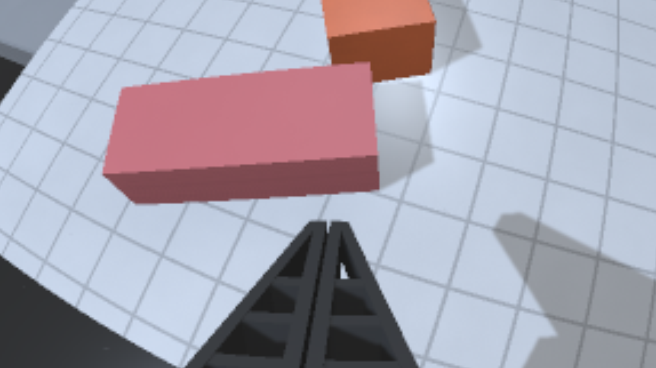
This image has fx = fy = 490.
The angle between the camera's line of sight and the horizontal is 64°.
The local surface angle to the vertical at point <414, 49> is 0°.
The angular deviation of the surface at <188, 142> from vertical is 90°.
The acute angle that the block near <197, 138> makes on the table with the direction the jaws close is 4°.
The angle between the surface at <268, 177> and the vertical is 0°.
